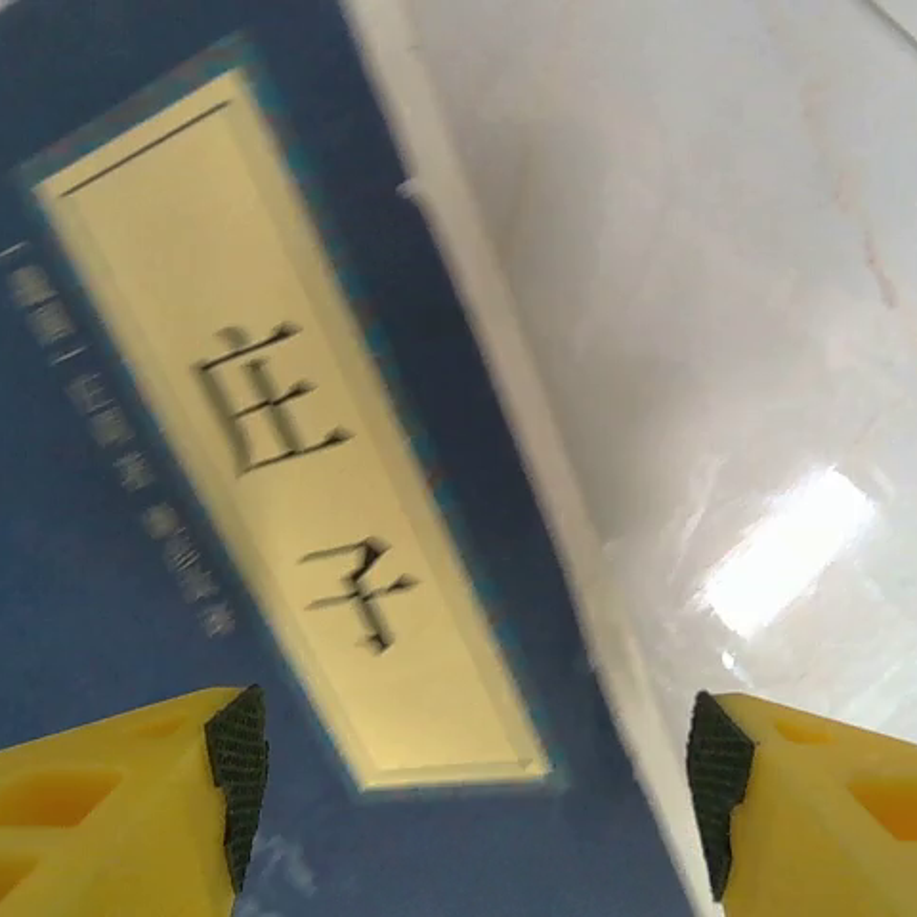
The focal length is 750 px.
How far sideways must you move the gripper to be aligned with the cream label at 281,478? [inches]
left 1.1
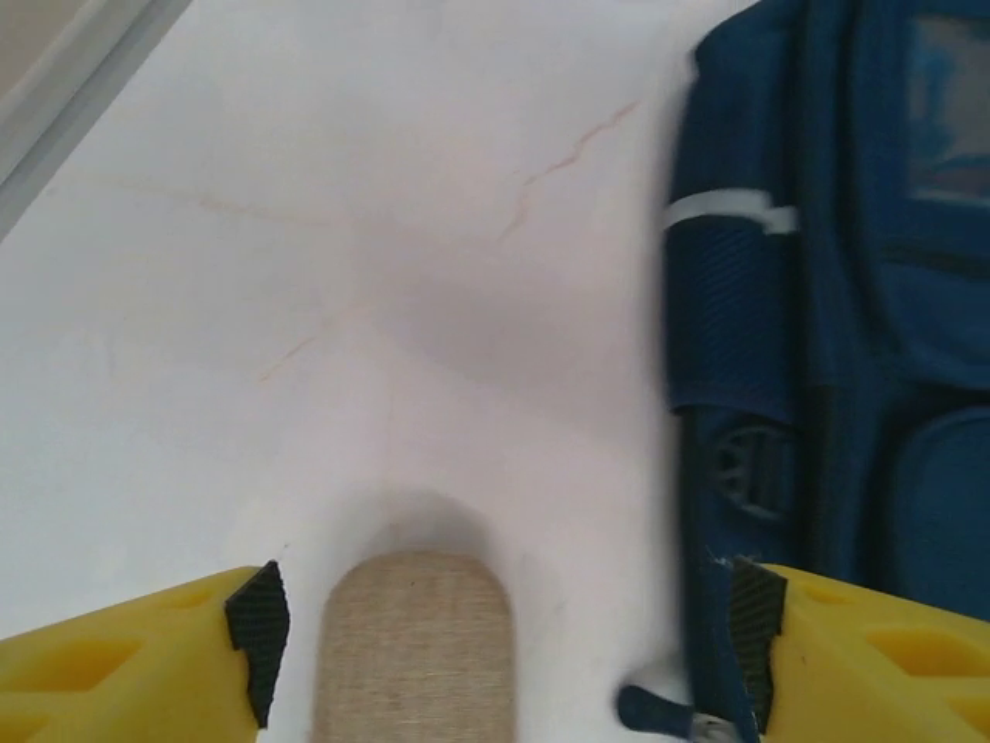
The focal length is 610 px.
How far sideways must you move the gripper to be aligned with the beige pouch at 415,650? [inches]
left 1.0
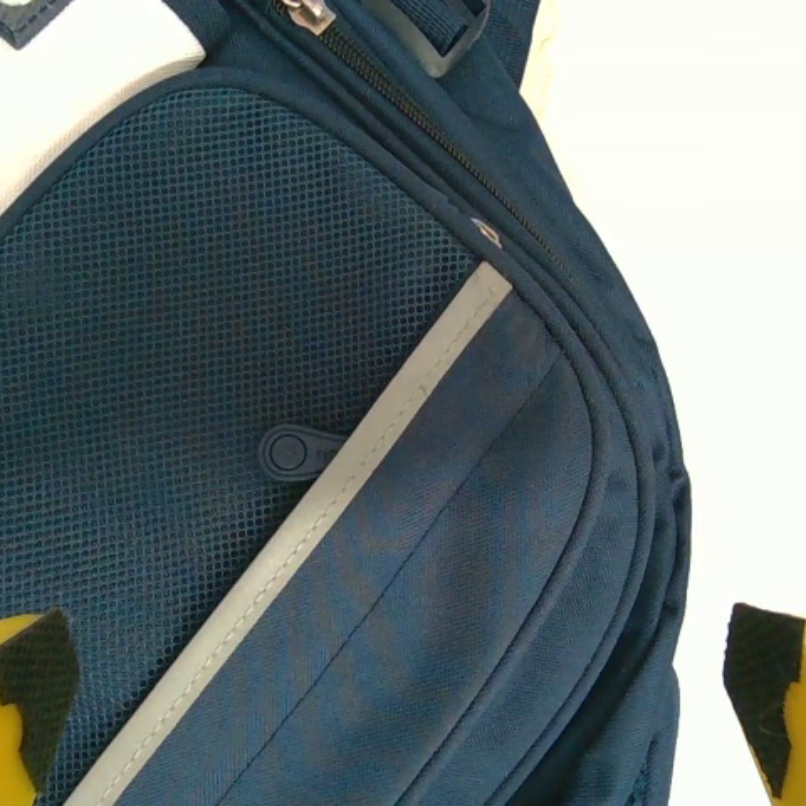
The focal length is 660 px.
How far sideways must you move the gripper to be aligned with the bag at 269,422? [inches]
left 1.2
